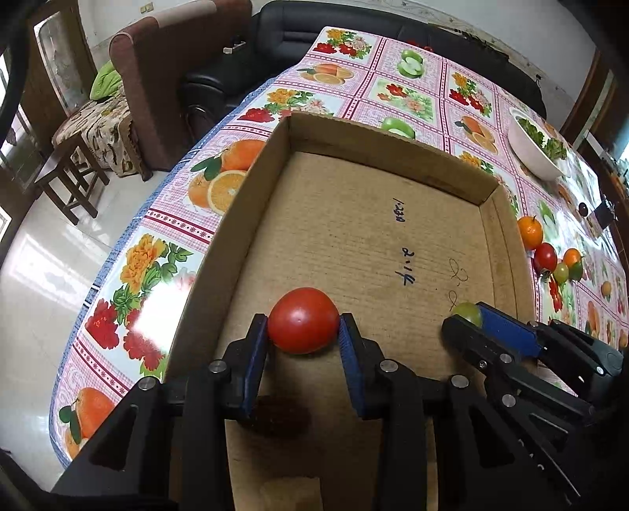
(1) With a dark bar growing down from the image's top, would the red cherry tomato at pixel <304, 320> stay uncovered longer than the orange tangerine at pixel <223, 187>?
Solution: yes
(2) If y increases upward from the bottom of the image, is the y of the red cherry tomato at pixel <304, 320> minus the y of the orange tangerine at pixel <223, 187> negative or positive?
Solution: negative
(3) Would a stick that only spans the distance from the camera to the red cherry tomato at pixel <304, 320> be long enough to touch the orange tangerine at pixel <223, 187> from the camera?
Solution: no
